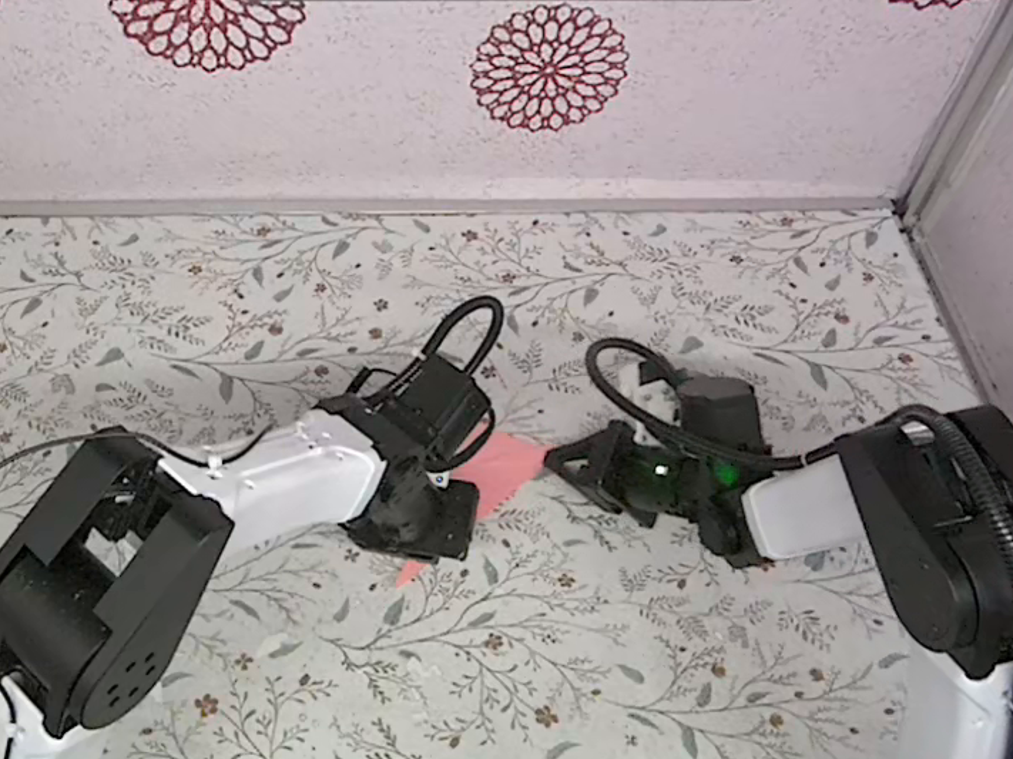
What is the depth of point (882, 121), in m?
1.198
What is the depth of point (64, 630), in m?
0.526
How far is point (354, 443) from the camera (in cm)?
69.1
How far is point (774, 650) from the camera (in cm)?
90.8
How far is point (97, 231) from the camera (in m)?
1.217
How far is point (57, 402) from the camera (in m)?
1.071
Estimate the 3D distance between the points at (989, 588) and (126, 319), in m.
0.843
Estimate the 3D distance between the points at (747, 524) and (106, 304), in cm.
70.1
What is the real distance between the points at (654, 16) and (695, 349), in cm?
35.3
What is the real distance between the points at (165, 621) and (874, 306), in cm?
91.8
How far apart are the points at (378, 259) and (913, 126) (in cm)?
62.4
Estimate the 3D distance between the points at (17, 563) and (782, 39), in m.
0.939
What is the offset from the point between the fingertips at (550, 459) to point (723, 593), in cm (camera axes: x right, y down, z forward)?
14.0, 10.8, -8.0
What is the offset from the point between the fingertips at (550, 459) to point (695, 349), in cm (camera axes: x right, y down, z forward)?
16.9, -10.2, 9.4
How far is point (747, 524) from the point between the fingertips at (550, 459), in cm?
26.6
